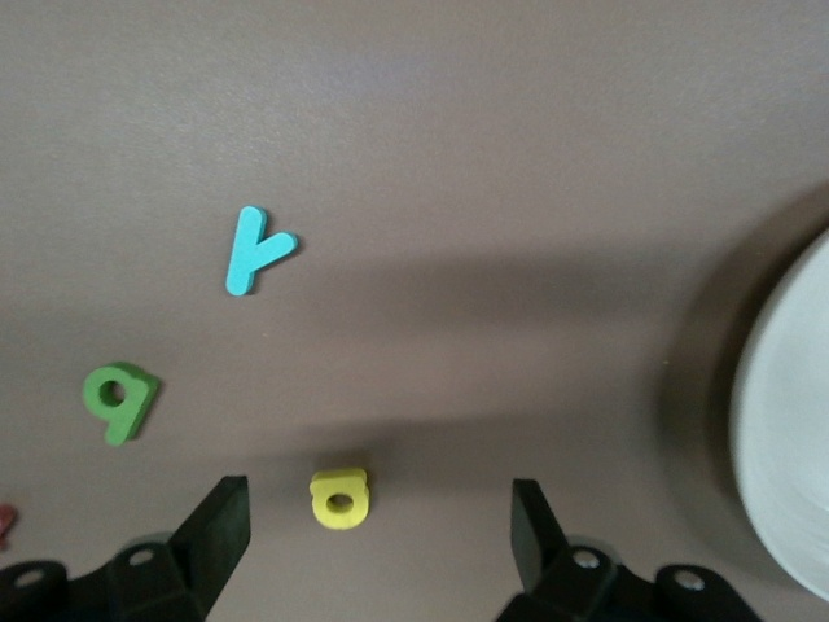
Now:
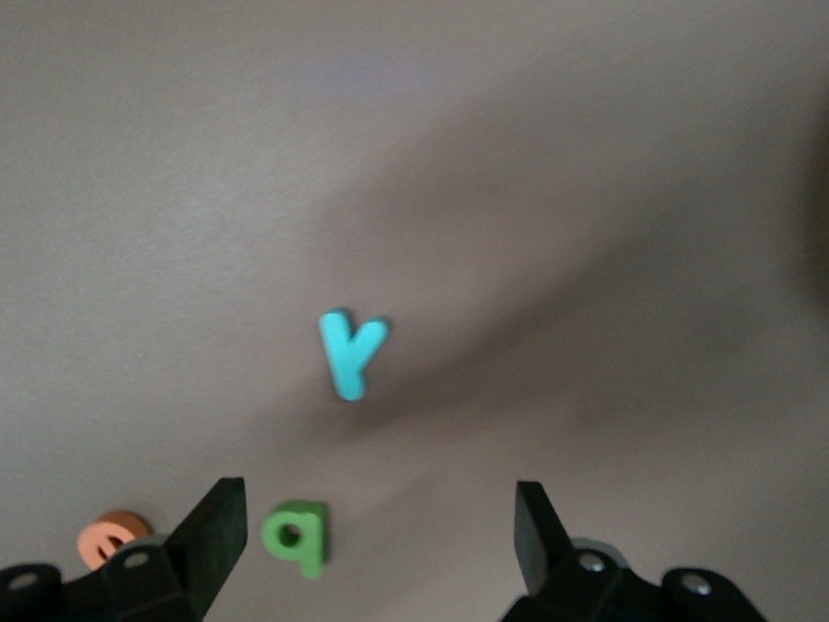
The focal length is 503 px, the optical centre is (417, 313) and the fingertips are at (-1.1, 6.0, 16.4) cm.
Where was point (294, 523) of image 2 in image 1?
[122, 384]
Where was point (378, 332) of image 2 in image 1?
[288, 246]
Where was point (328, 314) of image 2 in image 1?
[252, 207]
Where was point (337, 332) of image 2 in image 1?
[252, 228]
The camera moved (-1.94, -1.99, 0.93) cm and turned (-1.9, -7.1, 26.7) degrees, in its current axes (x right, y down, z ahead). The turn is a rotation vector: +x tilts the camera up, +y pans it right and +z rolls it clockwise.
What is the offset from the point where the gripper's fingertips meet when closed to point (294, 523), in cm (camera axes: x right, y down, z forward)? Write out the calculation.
In image 1: (122, 384)
Lens distortion: small
With the camera's turn undone = (122, 384) rotated by (1.9, 7.1, -26.7) degrees = (255, 467)
Shift in y = 467 - 523 = -56 px
Pixels from centre = 467 - 313 = 154 px
Depth = (focal length * move down - pixels from centre * move ahead) / shift = (503 * (-1.99) - 154 * 0.93) / (-56) = (-1000.97 - 143.22) / (-56) = -1144.19 / (-56) = 20.4 cm
Right of the camera = (x - centre x) * depth / focal length = (294 - 417) * 20.4 / 503 = -5.0 cm
Down from the camera = (y - centre y) * depth / focal length = (523 - 313) * 20.4 / 503 = 8.5 cm
From the fingertips = (right, down, depth) - fingertips = (-5.0, 8.5, 20.4) - (-1.1, 6.0, 16.4) = (-3.9, 2.5, 4.0) cm
Between the fingers? no
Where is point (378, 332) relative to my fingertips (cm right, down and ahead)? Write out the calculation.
In image 1: (288, 246)
Lens distortion: small
With the camera's turn undone = (288, 246) rotated by (1.9, 7.1, -26.7) degrees = (331, 281)
Shift in y = 281 - 332 = -51 px
Pixels from centre = 281 - 313 = -32 px
Depth = (focal length * move down - pixels from centre * move ahead) / shift = (503 * (-1.99) - (-32) * 0.93) / (-51) = (-1000.97 - (-29.76)) / (-51) = -971.21 / (-51) = 19.0 cm
Right of the camera = (x - centre x) * depth / focal length = (378 - 417) * 19.0 / 503 = -1.5 cm
Down from the camera = (y - centre y) * depth / focal length = (332 - 313) * 19.0 / 503 = 0.7 cm
From the fingertips = (right, down, depth) - fingertips = (-1.5, 0.7, 19.0) - (-1.1, 6.0, 16.4) = (-0.4, -5.3, 2.6) cm
Between the fingers? no
